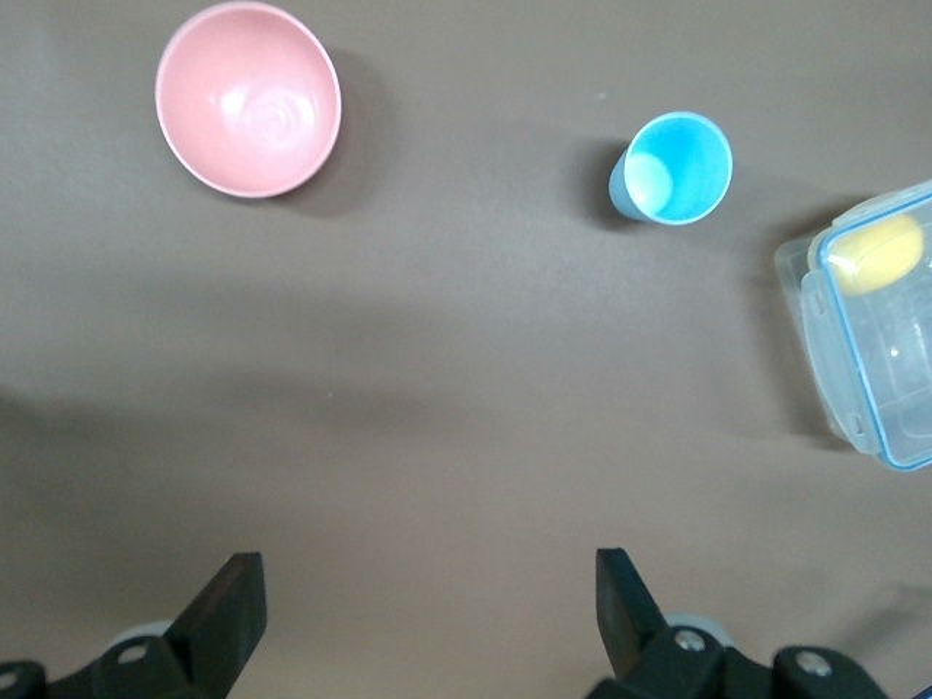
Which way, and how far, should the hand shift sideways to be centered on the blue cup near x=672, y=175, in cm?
18.0 to the right
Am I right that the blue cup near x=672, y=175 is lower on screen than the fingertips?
no
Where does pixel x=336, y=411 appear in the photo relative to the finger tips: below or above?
above
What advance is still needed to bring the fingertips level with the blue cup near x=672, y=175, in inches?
12.4
